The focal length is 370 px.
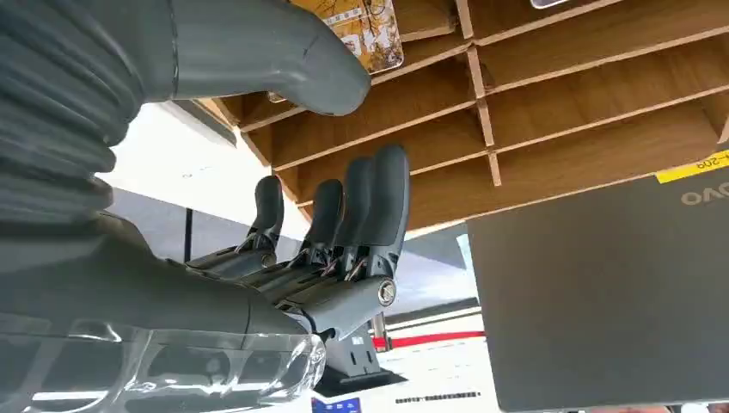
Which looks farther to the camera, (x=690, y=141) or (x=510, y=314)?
(x=510, y=314)

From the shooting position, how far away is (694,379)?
0.197 m

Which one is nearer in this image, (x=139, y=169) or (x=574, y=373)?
(x=574, y=373)

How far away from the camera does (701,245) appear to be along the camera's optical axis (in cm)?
22.3

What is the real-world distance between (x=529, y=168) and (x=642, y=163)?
4.9 cm

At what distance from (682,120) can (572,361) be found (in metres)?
0.149

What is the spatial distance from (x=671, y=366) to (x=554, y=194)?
0.400 ft

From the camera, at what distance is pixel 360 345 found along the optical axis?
4.524 ft

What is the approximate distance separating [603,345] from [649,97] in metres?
0.149

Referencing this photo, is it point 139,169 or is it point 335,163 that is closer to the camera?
point 335,163

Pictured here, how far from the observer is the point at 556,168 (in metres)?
0.187

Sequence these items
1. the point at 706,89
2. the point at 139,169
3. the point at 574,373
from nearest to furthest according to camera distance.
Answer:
the point at 706,89
the point at 574,373
the point at 139,169

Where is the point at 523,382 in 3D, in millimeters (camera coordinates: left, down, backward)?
(-101, 111, -237)

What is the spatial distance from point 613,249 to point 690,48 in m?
0.136

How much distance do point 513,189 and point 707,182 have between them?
0.496ft

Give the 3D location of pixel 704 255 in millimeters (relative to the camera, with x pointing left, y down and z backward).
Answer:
(-203, 27, -220)

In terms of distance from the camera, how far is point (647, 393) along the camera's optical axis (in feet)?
0.667

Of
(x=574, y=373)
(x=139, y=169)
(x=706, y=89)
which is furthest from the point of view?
(x=139, y=169)

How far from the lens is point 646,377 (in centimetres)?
20.7

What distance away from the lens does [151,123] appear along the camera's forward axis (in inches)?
10.17

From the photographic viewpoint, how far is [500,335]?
10.15 inches

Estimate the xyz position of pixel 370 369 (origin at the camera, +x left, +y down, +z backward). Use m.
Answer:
(-0.018, 0.578, -1.341)

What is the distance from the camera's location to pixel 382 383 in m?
1.314
